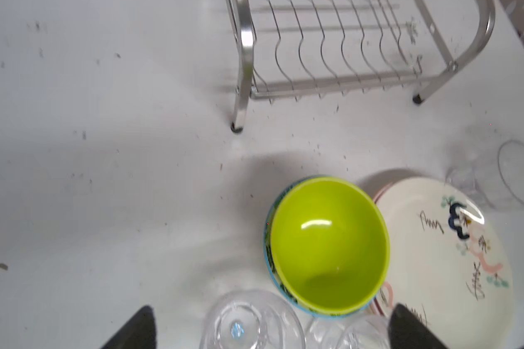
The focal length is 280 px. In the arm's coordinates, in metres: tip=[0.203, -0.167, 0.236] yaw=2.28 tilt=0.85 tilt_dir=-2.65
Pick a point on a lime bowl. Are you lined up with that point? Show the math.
Lime bowl: pixel (329, 243)
Where the gripper would land, going straight down: (215, 284)
Error right in the picture ≈ 0.110 m
Error up in the picture ≈ 0.037 m
Picture right, in the arm's axes = (cos(yaw), sin(yaw)) = (cos(2.28), sin(2.28)) = (-0.651, 0.759)
Picture up, in the arm's axes = (-sin(yaw), cos(yaw)) = (-0.759, -0.651)
Move = error right * picture right + error up * picture up = 0.110 * (-0.651, 0.759) + 0.037 * (-0.759, -0.651) = (-0.100, 0.059) m
New position = tip + move = (0.203, -0.167) + (-0.100, 0.059) = (0.103, -0.108) m
Length of the move = sqrt((-0.100)^2 + 0.059^2) = 0.116 m
Lined up (within 0.02 m)? 0.116 >= 0.02, so no
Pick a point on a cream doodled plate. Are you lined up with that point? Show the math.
Cream doodled plate: pixel (447, 259)
Where the gripper would land, going straight down: (215, 284)
Error right in the picture ≈ 0.285 m
Error up in the picture ≈ 0.024 m
Picture right, in the arm's axes = (cos(yaw), sin(yaw)) = (cos(2.28), sin(2.28)) = (-0.651, 0.759)
Picture up, in the arm's axes = (-sin(yaw), cos(yaw)) = (-0.759, -0.651)
Move = error right * picture right + error up * picture up = 0.285 * (-0.651, 0.759) + 0.024 * (-0.759, -0.651) = (-0.204, 0.201) m
New position = tip + move = (0.203, -0.167) + (-0.204, 0.201) = (-0.001, 0.034) m
Length of the move = sqrt((-0.204)^2 + 0.201^2) = 0.286 m
Lined up (within 0.02 m)? 0.286 >= 0.02, so no
